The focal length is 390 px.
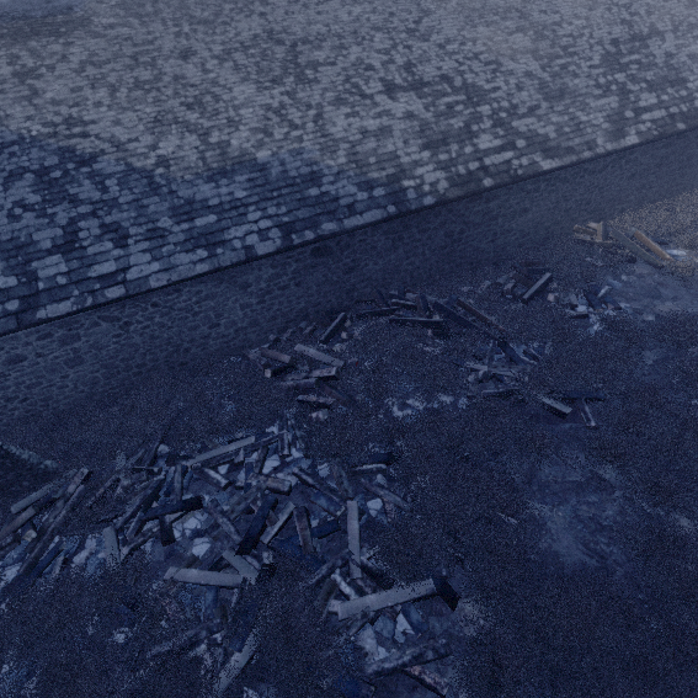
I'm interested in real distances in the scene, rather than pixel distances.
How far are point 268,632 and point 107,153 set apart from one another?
11.1 meters

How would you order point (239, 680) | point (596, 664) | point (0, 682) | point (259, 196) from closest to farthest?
point (596, 664)
point (239, 680)
point (0, 682)
point (259, 196)

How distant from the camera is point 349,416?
8.63 m

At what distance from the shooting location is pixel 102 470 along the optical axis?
8.41m

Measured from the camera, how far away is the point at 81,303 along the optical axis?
9.00 m

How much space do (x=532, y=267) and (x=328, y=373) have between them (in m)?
7.79

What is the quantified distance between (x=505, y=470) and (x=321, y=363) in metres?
5.03

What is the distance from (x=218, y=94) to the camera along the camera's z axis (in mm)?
10881

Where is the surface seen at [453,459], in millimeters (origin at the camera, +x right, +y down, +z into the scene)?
(2004, 2127, 7569)

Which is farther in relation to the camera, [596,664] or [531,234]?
[531,234]

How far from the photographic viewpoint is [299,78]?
37.8 ft

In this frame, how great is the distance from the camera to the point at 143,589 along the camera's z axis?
6241mm

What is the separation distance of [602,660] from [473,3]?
1808 cm

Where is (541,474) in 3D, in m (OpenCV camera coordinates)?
(3.50, 2.29, 7.21)

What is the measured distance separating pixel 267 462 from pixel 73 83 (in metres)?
11.0

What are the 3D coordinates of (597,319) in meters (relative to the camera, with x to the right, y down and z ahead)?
(6.35, -0.75, 10.14)

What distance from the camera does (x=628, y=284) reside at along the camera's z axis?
37.7 ft

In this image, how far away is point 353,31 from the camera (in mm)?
12374

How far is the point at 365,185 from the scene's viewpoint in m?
11.0

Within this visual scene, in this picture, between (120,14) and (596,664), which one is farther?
(120,14)

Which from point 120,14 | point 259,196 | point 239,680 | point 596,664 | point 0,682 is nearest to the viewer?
point 596,664

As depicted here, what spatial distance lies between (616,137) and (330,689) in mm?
16430

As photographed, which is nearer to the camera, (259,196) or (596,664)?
(596,664)
